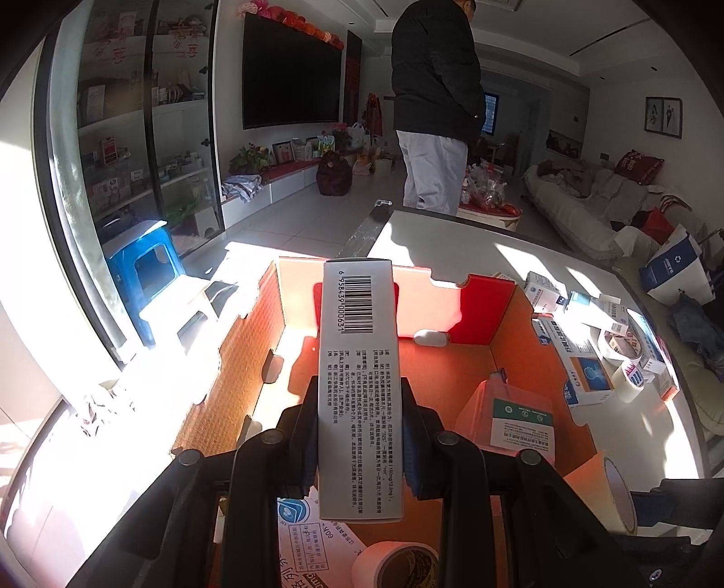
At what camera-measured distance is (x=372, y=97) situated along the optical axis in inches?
122.93

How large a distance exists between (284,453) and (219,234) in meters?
1.74

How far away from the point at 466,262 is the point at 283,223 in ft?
5.31

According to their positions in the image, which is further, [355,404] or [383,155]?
[383,155]

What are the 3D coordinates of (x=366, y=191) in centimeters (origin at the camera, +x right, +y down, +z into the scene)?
(9.7, -117.4, 254.6)

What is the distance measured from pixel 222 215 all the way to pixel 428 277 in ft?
5.33

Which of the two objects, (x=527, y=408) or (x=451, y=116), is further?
(x=451, y=116)

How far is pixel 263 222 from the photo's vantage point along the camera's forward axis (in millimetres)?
1795

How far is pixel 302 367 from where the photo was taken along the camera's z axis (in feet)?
0.81

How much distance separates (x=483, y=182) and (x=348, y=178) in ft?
4.61

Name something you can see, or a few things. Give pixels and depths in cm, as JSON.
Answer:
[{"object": "open red cardboard box", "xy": [479, 311], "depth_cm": 25.3}, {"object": "long white medicine carton", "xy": [359, 388], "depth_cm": 9.6}]

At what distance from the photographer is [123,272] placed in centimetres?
70.0

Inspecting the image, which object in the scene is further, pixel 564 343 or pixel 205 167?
pixel 205 167

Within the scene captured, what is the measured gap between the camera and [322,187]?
2.33 m

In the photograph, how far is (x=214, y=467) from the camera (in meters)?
0.06

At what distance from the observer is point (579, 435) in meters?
0.12

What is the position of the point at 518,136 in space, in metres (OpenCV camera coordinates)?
(3.144, -3.387, 3.925)

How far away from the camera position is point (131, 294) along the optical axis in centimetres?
74.9
